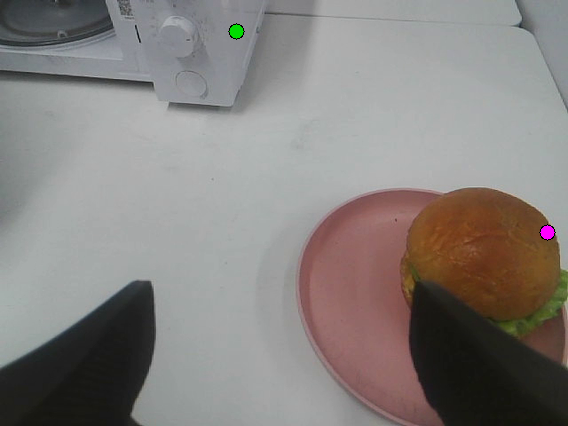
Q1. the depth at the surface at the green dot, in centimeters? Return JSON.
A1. {"value_cm": 49}

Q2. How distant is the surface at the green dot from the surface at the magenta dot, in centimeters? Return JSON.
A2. {"value_cm": 37}

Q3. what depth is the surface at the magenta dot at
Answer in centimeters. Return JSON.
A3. {"value_cm": 30}

